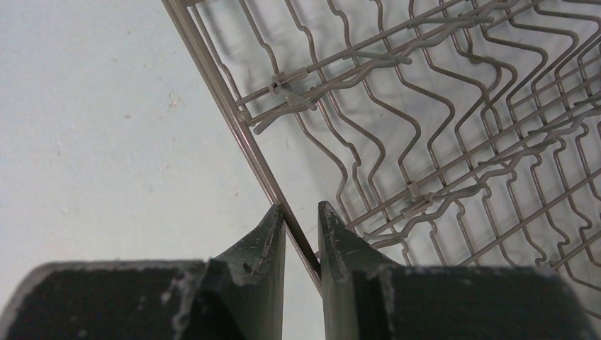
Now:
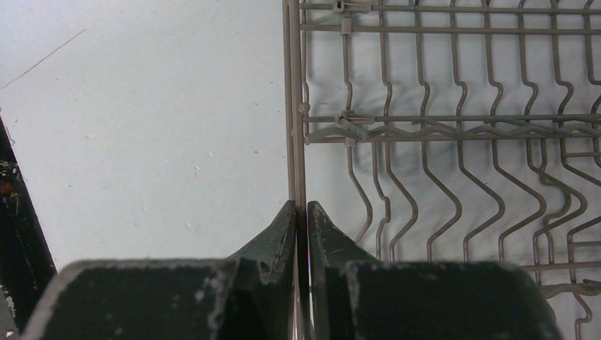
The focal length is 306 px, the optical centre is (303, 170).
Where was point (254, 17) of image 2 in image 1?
out of view
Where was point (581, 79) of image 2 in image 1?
out of view
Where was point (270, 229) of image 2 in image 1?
on the gripper
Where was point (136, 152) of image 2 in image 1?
out of view
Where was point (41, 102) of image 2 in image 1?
out of view
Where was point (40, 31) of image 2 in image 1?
out of view
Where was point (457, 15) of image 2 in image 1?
out of view
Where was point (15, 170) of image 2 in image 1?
out of view
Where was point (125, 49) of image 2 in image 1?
out of view
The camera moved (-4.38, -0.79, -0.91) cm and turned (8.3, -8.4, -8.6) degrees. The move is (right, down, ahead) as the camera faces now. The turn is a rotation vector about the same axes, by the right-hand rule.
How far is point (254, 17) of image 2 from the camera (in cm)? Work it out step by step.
In image 1: out of view, so can't triangulate
Depth ≈ 22.8 cm
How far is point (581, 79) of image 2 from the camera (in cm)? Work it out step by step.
In image 1: out of view, so can't triangulate
Depth ≈ 24.5 cm
